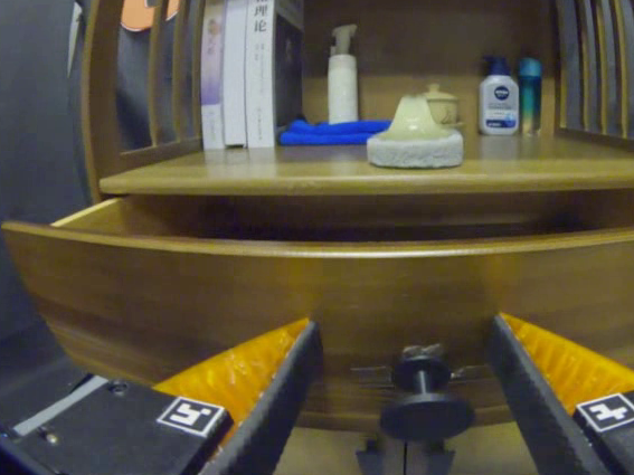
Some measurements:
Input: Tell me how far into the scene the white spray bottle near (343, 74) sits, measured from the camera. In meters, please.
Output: 0.470 m
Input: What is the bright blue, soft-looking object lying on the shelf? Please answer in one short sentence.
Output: It appears to be a folded blue cloth.
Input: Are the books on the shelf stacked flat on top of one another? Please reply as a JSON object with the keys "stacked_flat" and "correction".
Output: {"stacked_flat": false, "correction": "The books are standing upright side by side."}
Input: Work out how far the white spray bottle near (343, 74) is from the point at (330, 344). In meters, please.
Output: 0.447 m
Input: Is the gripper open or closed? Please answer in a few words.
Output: The gripper is open.
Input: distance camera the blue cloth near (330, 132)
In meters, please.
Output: 0.414 m
